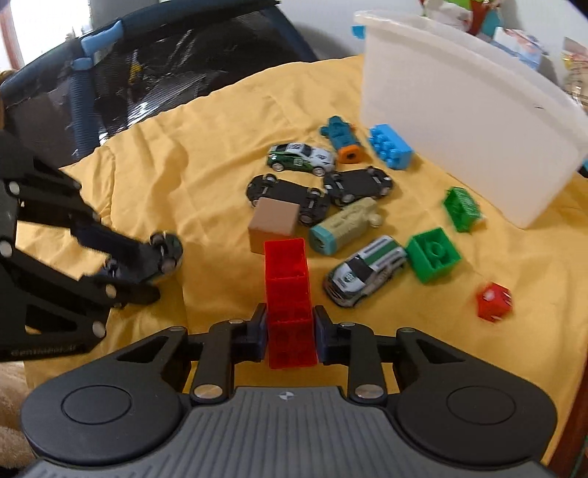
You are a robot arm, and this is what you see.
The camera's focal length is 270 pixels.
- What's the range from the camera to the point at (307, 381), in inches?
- 5.6 inches.
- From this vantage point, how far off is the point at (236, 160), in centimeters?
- 24.6 centimeters.
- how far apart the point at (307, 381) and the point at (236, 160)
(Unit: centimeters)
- 19.7 centimeters.
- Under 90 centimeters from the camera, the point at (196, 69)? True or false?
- True.
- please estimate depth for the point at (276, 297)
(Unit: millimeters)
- 121 millimeters.
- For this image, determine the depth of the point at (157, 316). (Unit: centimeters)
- 15.7 centimeters.
